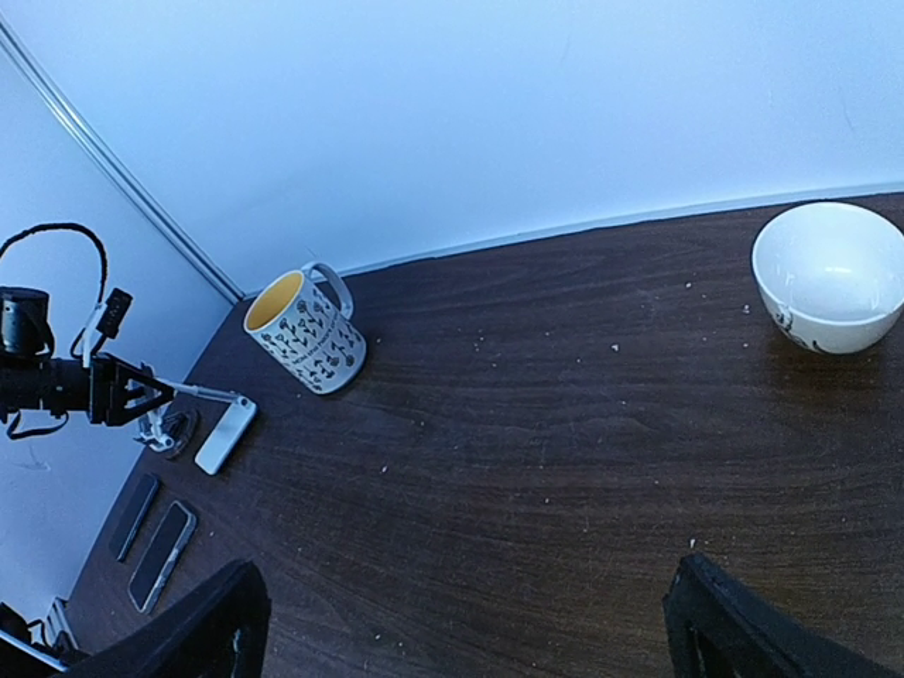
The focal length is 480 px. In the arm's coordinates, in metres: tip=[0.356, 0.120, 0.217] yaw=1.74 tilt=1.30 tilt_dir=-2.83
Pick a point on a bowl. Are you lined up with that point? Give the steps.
Bowl: pixel (827, 260)
Where the gripper would land if it went straight down: (635, 672)
Offset right in the picture ~ 0.221 m
Offset up in the picture ~ 0.215 m
Picture right, in the arm's axes = (cos(yaw), sin(yaw)) = (cos(1.74), sin(1.74)) = (-0.168, 0.986)
Picture up, in the arm's axes = (-sin(yaw), cos(yaw)) = (-0.986, -0.168)
Move = offset right * picture right + offset up * picture up = 0.221 * (-0.168, 0.986) + 0.215 * (-0.986, -0.168) = (-0.249, 0.182) m
Goal = tip + move = (0.356, 0.120) + (-0.249, 0.182) = (0.107, 0.302) m
Distance to move = sqrt((-0.249)**2 + 0.182**2) = 0.308 m
Lined up (within 0.02 m)? 0.308 >= 0.02, so no
